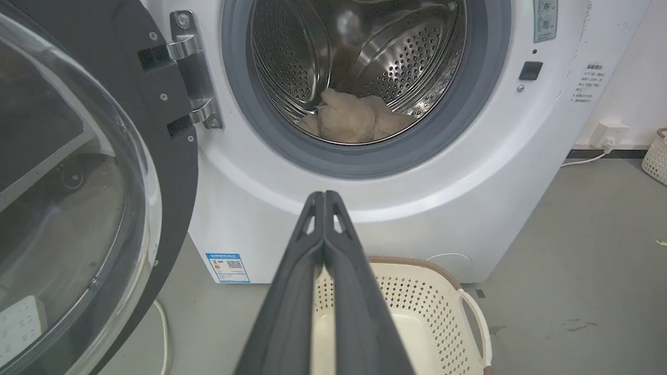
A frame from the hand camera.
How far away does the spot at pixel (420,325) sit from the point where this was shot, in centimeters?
53.3 cm

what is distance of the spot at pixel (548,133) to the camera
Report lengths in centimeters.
34.2 cm

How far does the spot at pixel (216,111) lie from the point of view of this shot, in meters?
0.347 m

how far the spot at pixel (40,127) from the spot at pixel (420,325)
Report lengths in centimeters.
62.2 cm

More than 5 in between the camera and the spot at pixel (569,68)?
yep

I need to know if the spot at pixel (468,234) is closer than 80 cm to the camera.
yep

